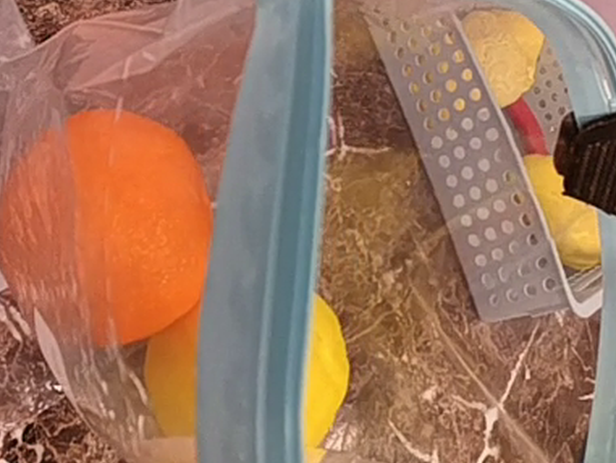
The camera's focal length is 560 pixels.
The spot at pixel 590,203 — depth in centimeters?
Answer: ~10.9cm
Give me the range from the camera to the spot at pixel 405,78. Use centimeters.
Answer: ~39.6cm
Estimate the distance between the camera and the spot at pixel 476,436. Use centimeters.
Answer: ~35.7cm
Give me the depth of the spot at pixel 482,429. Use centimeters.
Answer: ~36.3cm
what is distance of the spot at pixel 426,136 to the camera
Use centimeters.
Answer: ~39.3cm
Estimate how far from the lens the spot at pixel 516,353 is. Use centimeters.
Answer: ~40.7cm
